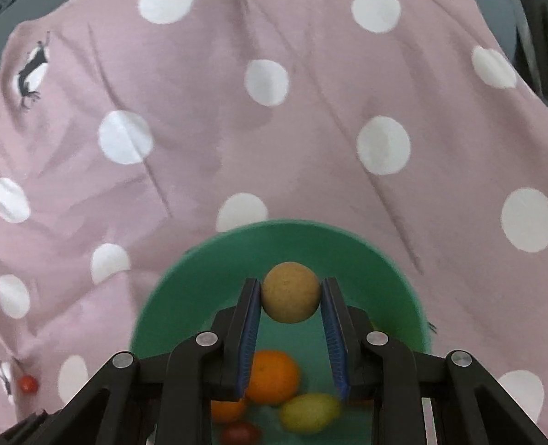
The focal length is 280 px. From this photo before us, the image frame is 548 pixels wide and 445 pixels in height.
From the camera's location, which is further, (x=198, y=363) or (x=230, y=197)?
(x=230, y=197)

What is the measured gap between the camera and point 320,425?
0.513ft

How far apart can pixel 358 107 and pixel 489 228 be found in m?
0.209

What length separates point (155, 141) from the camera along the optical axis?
31.4 centimetres

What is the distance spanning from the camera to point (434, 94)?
0.267 m

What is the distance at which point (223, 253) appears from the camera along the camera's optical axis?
0.237 meters

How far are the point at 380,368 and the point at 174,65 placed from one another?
0.342 metres

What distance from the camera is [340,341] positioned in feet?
0.265

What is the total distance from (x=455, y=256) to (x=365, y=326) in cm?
22.9

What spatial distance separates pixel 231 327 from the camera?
0.287 feet

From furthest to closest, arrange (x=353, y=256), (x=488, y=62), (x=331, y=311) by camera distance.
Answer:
(x=488, y=62), (x=353, y=256), (x=331, y=311)

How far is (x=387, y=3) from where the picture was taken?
265 mm

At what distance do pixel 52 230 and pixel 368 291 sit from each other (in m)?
0.393

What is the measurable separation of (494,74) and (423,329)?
0.306 metres

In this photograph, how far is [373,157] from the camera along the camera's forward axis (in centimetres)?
31.3

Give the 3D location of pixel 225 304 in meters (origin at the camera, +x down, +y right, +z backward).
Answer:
(0.078, -0.046, -0.259)

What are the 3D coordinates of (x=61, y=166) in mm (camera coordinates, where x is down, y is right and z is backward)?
(-66, -265, -274)

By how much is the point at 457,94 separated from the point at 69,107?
1.494 ft

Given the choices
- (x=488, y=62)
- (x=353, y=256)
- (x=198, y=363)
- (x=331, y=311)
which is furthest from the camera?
(x=488, y=62)

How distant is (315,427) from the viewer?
156 mm

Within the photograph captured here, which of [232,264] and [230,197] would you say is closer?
[232,264]

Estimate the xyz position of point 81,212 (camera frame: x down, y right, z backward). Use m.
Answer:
(-0.011, -0.255, -0.312)

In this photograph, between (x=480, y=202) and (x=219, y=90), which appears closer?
(x=480, y=202)
